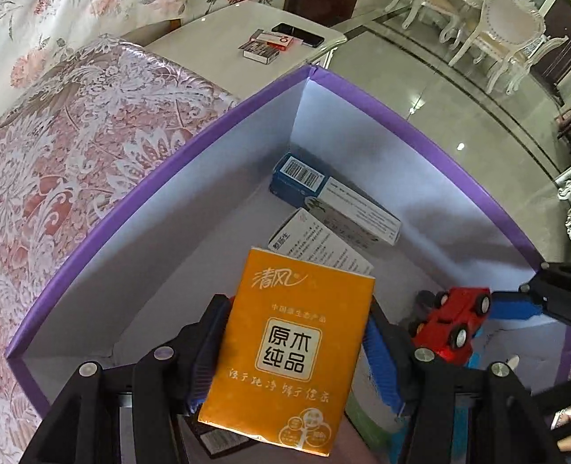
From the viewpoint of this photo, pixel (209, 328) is 0.09 m away.
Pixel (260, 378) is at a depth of 0.08 m.
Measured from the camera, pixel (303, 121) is 0.20 m away.
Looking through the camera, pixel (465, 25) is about 1.53 m away.
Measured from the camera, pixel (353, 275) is 0.10 m away.
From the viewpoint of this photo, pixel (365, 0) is 1.64 m away.
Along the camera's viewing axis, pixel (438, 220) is 0.18 m out.
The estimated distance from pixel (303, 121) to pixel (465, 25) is 2.73 m.
